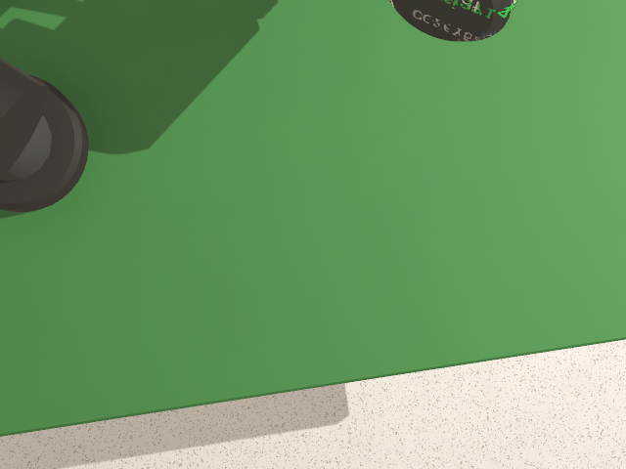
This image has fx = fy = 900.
What's the distance to the spot at (146, 30) from the camera position (cm)?
Answer:
Around 60.6 centimeters.
Please give distance of the spot at (450, 464) from the spot at (13, 209). Report lengths in cm.
Answer:
Approximately 102.8 centimeters.
Kindly provide the distance between the spot at (459, 54) and the spot at (146, 30). Report lengths in cm.
Answer:
The distance is about 21.5 centimeters.
Give me the direct distance from the spot at (388, 424) to the spot at (82, 124). Report lengths in cm.
Answer:
Looks like 95.4 centimeters.
